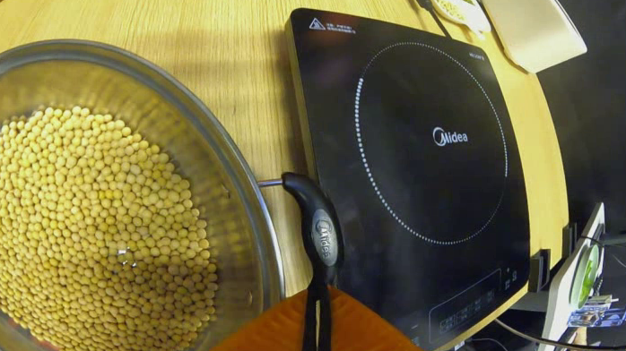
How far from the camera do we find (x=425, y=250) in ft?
0.69

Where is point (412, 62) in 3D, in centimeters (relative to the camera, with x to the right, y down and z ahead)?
(9.1, -11.6, 23.2)

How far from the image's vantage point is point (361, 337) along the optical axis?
9.0cm

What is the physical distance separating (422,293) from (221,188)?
18.3cm

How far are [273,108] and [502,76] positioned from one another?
0.42 metres

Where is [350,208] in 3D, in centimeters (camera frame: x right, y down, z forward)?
(2.5, 2.5, 18.9)

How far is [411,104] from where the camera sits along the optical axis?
223 mm

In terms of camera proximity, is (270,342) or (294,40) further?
(294,40)

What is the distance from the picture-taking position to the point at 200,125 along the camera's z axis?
138mm

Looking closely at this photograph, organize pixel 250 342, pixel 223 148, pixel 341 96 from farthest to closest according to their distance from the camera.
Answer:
pixel 341 96
pixel 223 148
pixel 250 342

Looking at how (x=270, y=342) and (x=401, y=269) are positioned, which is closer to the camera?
(x=270, y=342)

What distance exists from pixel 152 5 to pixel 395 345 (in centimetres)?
33.3

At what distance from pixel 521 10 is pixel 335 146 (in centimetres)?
52.3

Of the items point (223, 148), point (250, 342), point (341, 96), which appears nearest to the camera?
point (250, 342)

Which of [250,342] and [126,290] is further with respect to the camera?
[126,290]

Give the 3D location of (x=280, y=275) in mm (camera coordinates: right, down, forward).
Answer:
(-17, 59, 141)

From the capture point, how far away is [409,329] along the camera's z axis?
20.1cm

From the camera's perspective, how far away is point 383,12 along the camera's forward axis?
0.31 metres

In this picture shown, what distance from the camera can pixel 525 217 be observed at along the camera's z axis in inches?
11.14

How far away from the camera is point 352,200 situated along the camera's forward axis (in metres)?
0.19

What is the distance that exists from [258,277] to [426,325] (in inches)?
6.60

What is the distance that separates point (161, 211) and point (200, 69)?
135 mm

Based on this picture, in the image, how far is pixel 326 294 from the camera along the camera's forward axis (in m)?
0.12
